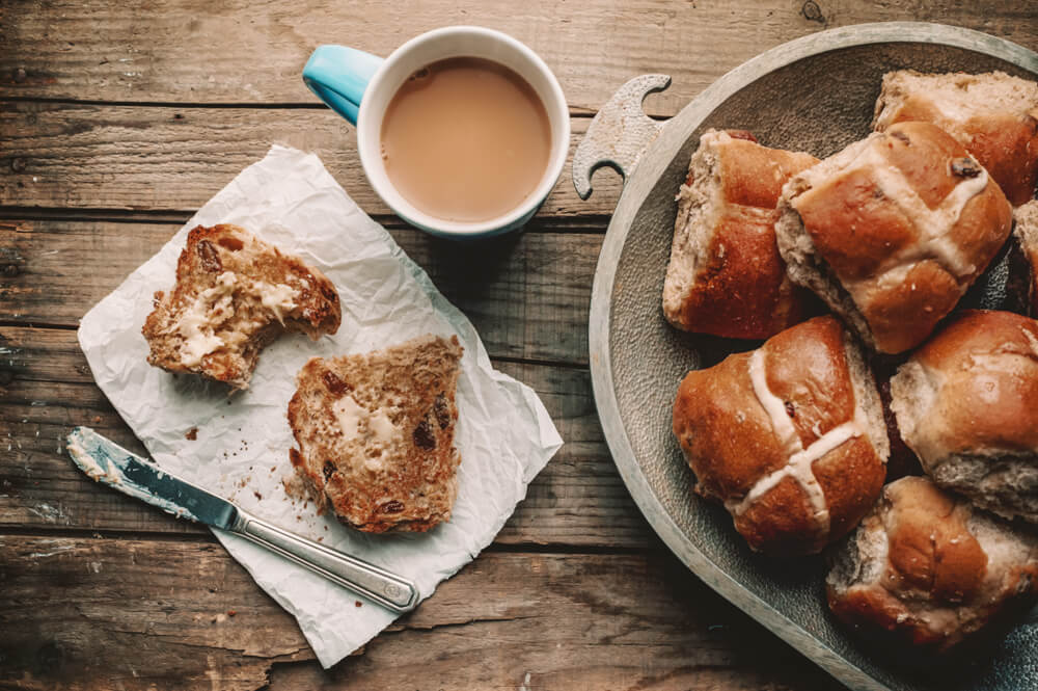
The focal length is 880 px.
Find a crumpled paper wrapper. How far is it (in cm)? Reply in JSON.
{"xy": [262, 408], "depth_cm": 42.1}
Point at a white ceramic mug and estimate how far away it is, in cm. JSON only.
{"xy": [382, 80], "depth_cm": 35.6}
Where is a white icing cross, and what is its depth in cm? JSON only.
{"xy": [792, 449], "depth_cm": 34.5}
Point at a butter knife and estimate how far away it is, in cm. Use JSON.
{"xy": [230, 517], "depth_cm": 41.3}
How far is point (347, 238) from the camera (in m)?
0.422
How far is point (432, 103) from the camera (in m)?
0.372
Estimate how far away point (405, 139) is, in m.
0.371
